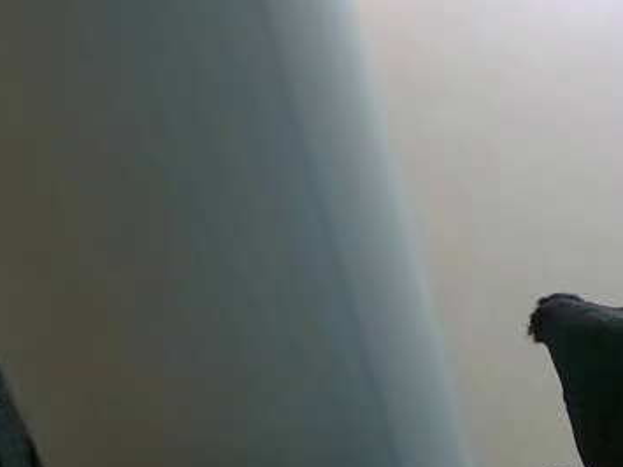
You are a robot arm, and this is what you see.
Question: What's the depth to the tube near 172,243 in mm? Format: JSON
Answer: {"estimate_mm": 56}

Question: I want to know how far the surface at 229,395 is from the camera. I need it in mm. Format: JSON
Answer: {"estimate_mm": 59}

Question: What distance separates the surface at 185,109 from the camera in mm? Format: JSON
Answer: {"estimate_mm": 53}

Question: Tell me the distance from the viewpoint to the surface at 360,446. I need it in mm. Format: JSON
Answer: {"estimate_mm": 63}

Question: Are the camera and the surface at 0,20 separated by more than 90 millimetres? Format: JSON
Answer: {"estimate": false}

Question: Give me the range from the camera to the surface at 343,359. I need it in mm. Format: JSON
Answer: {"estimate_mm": 61}

